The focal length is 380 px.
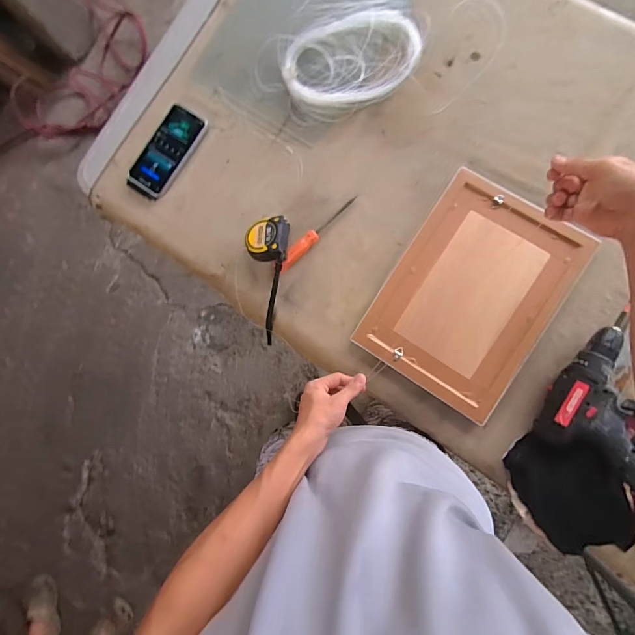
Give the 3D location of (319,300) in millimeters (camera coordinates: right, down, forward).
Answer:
(3, -27, 618)

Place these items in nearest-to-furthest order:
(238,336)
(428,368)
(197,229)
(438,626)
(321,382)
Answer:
1. (438,626)
2. (321,382)
3. (428,368)
4. (197,229)
5. (238,336)

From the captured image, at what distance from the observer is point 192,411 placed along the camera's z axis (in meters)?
1.454

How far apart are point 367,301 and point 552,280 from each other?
27.3 centimetres

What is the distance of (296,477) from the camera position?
1.429 feet

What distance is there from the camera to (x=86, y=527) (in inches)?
58.56

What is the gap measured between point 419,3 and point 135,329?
4.548ft

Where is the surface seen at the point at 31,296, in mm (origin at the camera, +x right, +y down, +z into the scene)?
(-1202, -89, 1582)

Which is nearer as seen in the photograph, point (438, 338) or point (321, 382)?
point (321, 382)

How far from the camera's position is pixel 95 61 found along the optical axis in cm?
151.5

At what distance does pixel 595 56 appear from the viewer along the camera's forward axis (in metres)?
0.589

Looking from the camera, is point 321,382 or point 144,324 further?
point 144,324

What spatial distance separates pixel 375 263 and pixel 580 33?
0.478 meters

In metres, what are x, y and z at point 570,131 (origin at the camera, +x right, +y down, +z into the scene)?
(0.396, -0.291, 0.587)

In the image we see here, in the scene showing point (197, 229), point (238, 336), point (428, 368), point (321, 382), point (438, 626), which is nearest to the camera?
point (438, 626)

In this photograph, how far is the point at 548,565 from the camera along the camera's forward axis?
3.990 ft

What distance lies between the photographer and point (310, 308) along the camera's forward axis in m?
0.616

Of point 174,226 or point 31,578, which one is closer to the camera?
point 174,226

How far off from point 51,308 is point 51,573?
105.2 cm

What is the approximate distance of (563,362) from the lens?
0.564 meters

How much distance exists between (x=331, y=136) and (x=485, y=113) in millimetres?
253

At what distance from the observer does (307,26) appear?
63.1 cm

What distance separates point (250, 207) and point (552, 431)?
57.0 centimetres
